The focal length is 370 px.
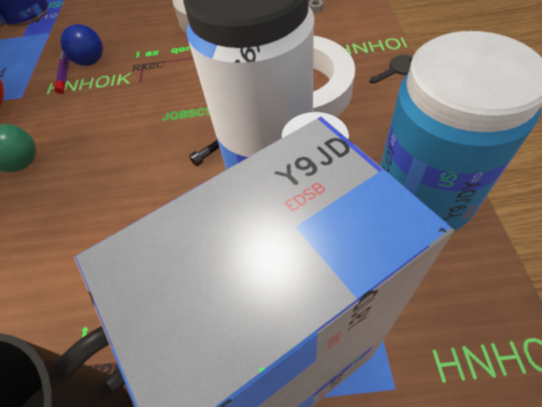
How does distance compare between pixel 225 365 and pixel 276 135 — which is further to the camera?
pixel 276 135

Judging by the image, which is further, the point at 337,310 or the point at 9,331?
the point at 9,331

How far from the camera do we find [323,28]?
16.98 inches

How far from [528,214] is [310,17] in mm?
1135

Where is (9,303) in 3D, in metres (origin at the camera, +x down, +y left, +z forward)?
(0.073, 0.191, 0.272)

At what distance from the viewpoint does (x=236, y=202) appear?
10.9 cm

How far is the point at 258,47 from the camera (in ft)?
0.627

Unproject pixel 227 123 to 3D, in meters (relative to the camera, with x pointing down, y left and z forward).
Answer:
(-0.051, 0.028, 0.236)

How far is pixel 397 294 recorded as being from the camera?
11.7cm

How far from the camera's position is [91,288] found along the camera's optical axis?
9.8 centimetres

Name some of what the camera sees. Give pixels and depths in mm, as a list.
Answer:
- key [396,67]: 376 mm
- ball [81,45]: 398 mm

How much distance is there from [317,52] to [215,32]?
21.3cm

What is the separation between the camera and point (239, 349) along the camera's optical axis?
0.086 metres

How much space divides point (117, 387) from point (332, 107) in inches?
10.57

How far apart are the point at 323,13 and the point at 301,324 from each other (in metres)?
0.446

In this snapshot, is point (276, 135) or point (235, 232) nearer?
point (235, 232)

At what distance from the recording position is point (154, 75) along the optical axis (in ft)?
1.344

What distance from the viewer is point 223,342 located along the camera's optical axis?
0.087 metres
